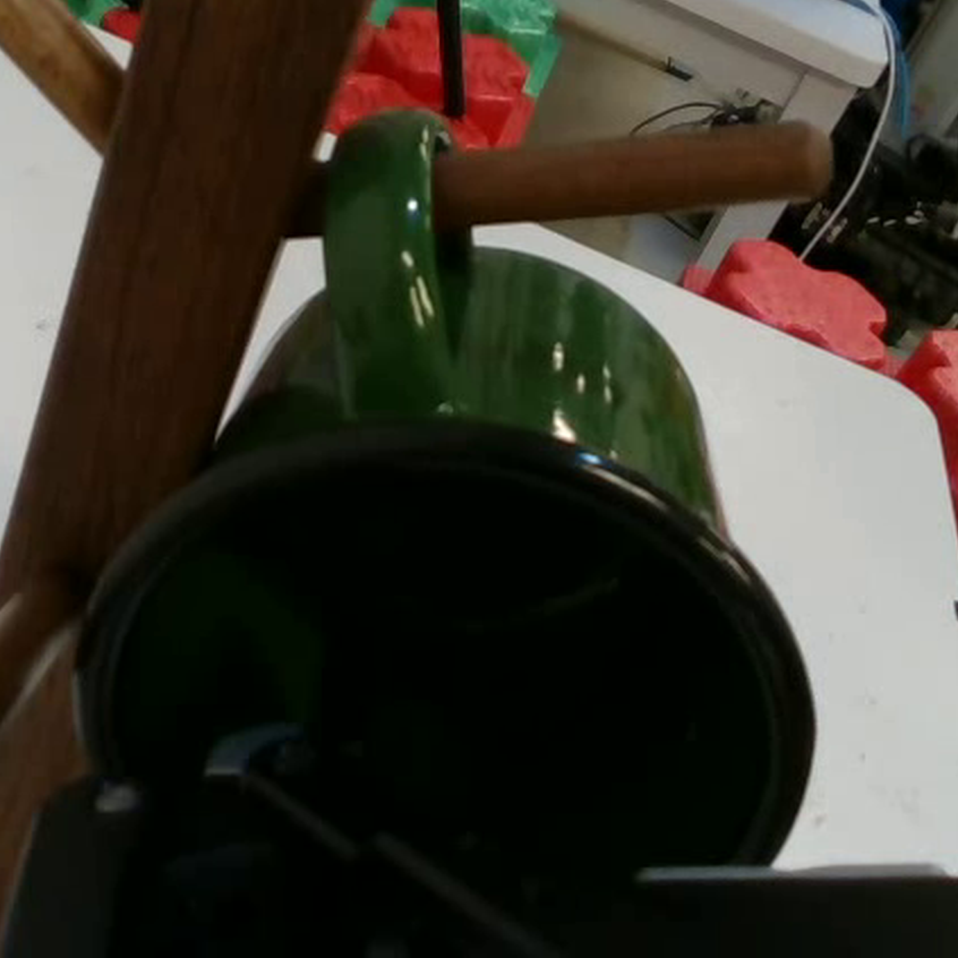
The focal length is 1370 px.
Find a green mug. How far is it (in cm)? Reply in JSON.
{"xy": [447, 556], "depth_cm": 20.4}
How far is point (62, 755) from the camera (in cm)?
22.6
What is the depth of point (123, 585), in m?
0.17
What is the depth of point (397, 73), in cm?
103.8
